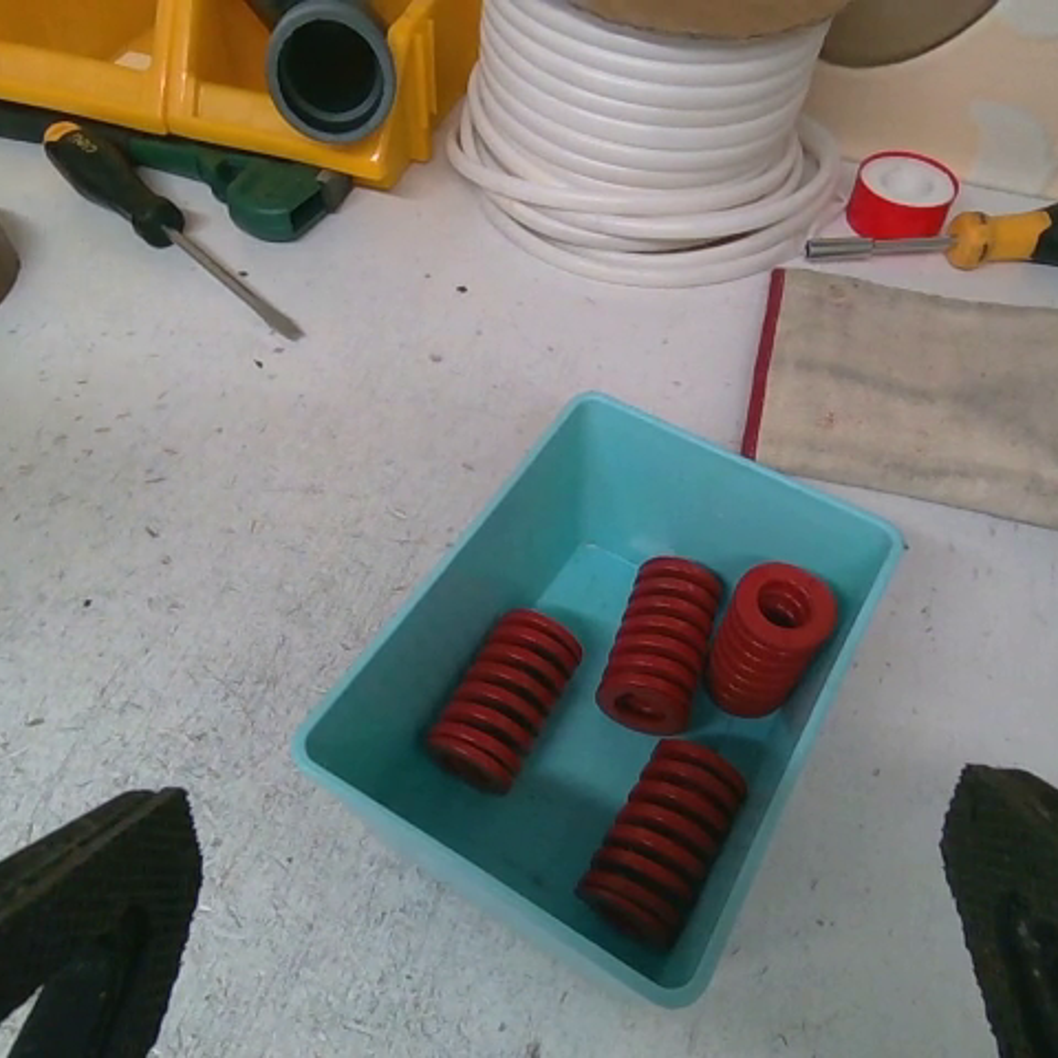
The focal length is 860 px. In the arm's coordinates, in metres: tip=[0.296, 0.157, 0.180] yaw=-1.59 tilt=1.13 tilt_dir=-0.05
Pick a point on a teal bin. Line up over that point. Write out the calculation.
Teal bin: at (616, 490)
Going straight down, the gripper lands at: (529, 1032)
Offset right in the picture ≈ 0.025 m
Offset up in the picture ≈ 0.159 m
Picture right, in the arm's axes = (cos(yaw), sin(yaw)) = (cos(-1.59), sin(-1.59)) = (-0.019, -1.000)
Picture up, in the arm's axes = (-sin(yaw), cos(yaw)) = (1.000, -0.019)
Move = offset right * picture right + offset up * picture up = 0.025 * (-0.019, -1.000) + 0.159 * (1.000, -0.019) = (0.159, -0.028) m
Goal = tip + move = (0.296, 0.157) + (0.159, -0.028) = (0.455, 0.129) m
Length of the move = sqrt(0.159^2 + (-0.028)^2) = 0.161 m
Lined up before moving (within 0.02 m)? 0.161 >= 0.02, so no
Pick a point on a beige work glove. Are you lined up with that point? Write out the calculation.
Beige work glove: at (1048, 417)
Going straight down, the gripper lands at: (529, 1032)
Offset right in the picture ≈ 0.201 m
Offset up in the picture ≈ 0.211 m
Picture right, in the arm's axes = (cos(yaw), sin(yaw)) = (cos(-1.59), sin(-1.59)) = (-0.019, -1.000)
Picture up, in the arm's axes = (-sin(yaw), cos(yaw)) = (1.000, -0.019)
Move = offset right * picture right + offset up * picture up = 0.201 * (-0.019, -1.000) + 0.211 * (1.000, -0.019) = (0.207, -0.205) m
Goal = tip + move = (0.296, 0.157) + (0.207, -0.205) = (0.503, -0.048) m
Length of the move = sqrt(0.207^2 + (-0.205)^2) = 0.291 m
Lined up (within 0.02 m)? 0.291 >= 0.02, so no
